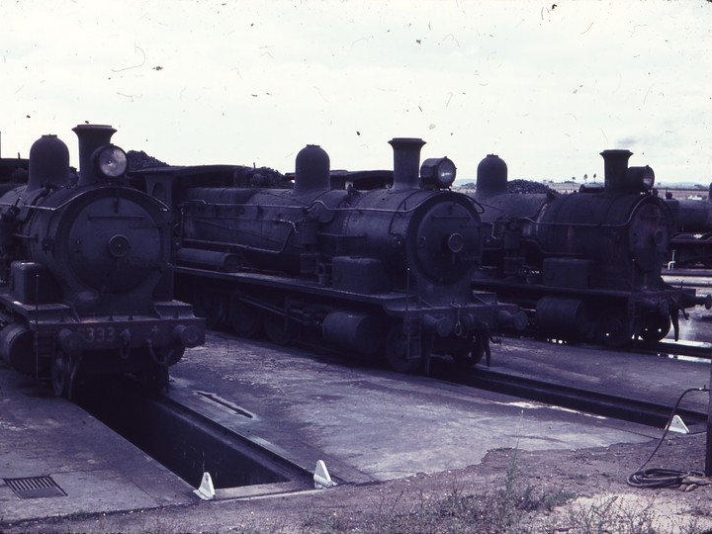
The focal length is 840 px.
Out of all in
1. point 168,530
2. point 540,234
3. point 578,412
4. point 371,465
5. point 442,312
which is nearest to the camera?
point 168,530

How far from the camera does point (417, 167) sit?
13023 millimetres

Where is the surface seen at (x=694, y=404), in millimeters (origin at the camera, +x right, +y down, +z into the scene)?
(4067, 1657, 9942)

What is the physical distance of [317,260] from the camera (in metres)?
13.3

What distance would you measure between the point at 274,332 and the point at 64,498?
846cm

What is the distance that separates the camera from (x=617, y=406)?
32.8 feet

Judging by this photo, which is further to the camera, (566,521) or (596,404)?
(596,404)

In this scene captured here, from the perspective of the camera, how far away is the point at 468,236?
41.0 ft

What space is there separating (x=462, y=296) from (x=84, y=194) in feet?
18.5

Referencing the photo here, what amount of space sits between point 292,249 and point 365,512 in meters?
8.44

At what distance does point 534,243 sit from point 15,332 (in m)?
9.29

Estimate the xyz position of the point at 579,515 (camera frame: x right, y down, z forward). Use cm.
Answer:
(154, 171, 570)

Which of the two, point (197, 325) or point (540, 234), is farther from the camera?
point (540, 234)

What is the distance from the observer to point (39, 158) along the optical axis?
11.7m

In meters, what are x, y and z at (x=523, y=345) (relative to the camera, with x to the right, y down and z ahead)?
(2.99, 1.40, 14.84)

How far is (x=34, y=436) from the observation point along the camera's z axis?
8177 mm

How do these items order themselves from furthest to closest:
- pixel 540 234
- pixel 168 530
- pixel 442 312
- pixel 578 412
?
pixel 540 234 > pixel 442 312 > pixel 578 412 > pixel 168 530

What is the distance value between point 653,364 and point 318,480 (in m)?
7.77

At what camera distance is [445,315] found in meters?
11.9

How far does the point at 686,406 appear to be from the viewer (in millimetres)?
9775

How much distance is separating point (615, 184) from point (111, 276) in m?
8.96

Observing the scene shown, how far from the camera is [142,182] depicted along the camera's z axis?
16.7m

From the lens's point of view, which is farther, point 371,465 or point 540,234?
point 540,234
